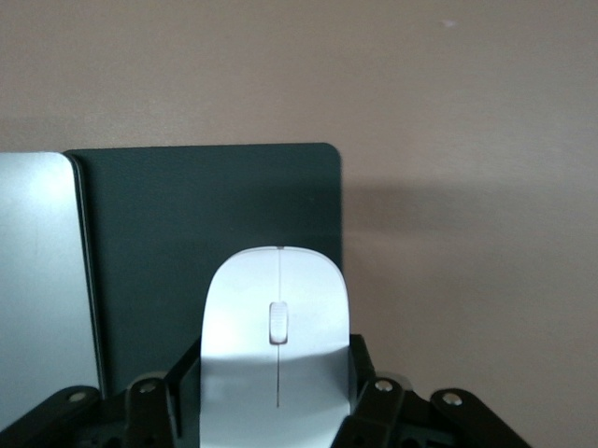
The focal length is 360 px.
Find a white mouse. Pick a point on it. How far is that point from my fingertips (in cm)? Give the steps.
Where the fingertips would meet: at (279, 364), depth ≈ 16.4 cm
White mouse: at (275, 333), depth ≈ 13.5 cm
Forward = object depth - fingertip depth = 13.5 - 16.4 = -2.9 cm
Right of the fingertips ≈ 0.0 cm
Down from the fingertips ≈ -2.3 cm
Straight-line distance = sqrt(forward^2 + right^2 + down^2) = sqrt((-2.9)^2 + 0.0^2 + (-2.3)^2) = 3.7 cm
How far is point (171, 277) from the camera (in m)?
0.213
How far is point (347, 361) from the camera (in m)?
0.137
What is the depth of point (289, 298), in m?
0.138
